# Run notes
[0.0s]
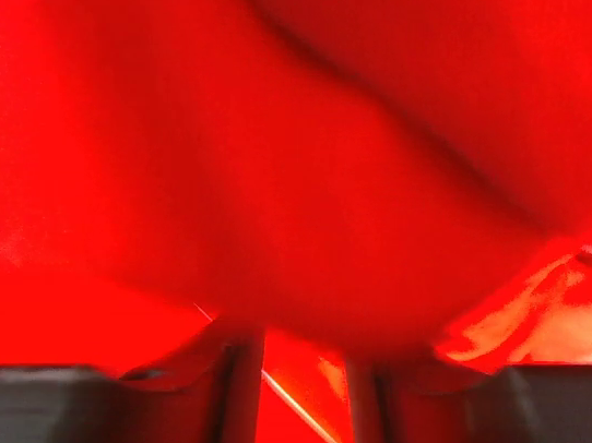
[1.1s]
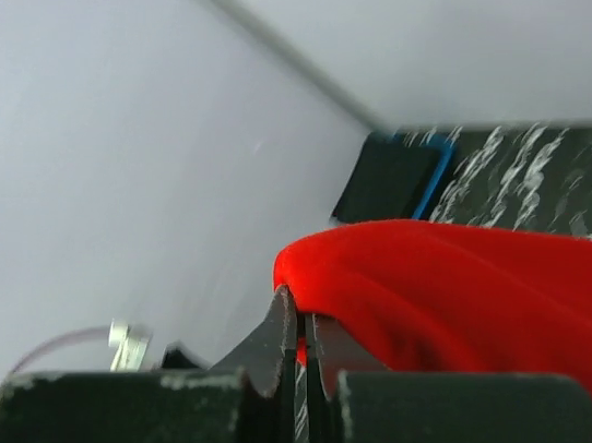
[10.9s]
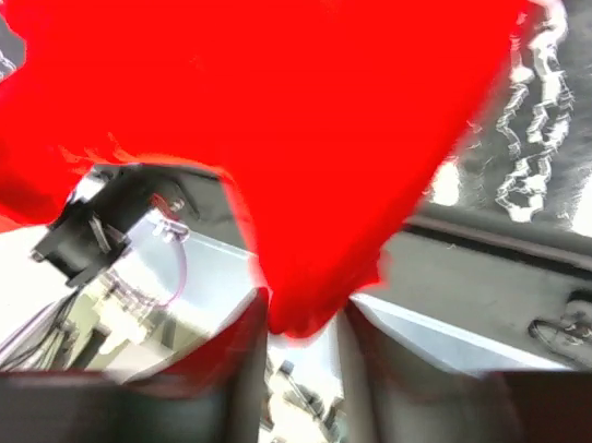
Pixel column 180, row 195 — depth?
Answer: 53.6 centimetres
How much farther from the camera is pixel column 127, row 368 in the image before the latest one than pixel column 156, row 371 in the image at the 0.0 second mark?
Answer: 38.0 centimetres
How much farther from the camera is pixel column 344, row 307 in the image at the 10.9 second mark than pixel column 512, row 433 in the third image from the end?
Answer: 8.9 centimetres
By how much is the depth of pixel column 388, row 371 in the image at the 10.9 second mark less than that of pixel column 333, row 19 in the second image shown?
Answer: 64.2 centimetres
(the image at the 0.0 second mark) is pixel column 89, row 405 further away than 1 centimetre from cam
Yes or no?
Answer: yes
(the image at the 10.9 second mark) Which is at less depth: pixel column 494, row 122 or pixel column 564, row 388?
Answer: pixel column 564, row 388
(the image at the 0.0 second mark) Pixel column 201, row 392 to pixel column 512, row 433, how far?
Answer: 4.2 centimetres
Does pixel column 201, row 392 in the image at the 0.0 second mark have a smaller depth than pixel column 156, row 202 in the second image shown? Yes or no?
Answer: yes
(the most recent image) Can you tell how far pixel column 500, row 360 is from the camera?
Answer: 40.6 centimetres
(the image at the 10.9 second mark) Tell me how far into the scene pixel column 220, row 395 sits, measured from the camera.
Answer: 6.0 centimetres
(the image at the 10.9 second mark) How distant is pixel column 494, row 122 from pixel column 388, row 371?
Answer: 20.3 centimetres
